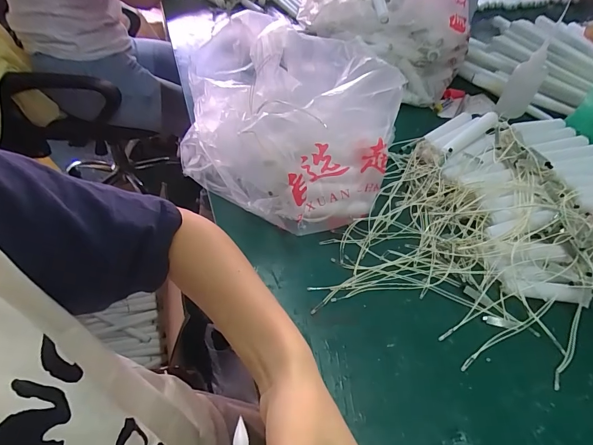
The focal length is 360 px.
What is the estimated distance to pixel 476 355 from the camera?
355 millimetres

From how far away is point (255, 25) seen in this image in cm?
54.1

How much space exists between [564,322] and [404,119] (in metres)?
0.409

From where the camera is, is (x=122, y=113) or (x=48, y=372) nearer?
(x=48, y=372)

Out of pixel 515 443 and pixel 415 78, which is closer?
pixel 515 443

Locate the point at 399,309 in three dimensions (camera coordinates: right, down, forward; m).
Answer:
(0.109, 0.092, 0.384)

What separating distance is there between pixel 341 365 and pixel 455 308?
5.55 inches

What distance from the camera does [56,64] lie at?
3.499ft

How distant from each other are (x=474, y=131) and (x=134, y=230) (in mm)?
452

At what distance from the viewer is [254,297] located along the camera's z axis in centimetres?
28.4

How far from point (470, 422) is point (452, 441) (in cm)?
2.5

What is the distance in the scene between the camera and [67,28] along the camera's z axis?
101.1 centimetres

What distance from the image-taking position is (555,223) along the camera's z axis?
39.9cm

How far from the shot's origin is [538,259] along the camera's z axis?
0.402 metres

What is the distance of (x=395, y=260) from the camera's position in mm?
422

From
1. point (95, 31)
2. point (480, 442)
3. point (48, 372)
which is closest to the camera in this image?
point (48, 372)

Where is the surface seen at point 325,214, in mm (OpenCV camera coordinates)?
(36, -9, 440)

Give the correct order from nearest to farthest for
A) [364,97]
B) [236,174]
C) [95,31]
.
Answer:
[364,97] → [236,174] → [95,31]

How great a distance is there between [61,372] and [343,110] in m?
0.334

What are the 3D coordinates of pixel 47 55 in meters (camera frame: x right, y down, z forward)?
(-0.709, -0.475, 1.049)

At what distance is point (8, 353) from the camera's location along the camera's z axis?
213mm

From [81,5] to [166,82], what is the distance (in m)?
0.275

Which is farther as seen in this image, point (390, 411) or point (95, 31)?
point (95, 31)
